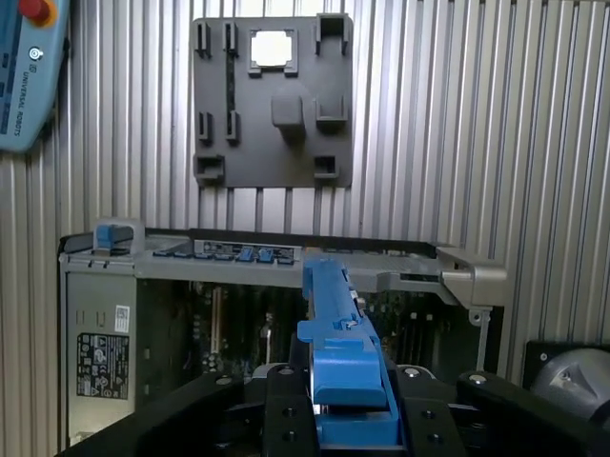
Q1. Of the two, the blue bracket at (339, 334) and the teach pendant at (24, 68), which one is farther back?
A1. teach pendant

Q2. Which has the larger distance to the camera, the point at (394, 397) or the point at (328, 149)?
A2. point at (328, 149)

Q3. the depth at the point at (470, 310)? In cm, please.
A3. 34.7

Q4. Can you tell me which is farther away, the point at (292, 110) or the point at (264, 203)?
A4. point at (264, 203)

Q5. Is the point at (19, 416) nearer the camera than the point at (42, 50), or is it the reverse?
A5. point at (42, 50)

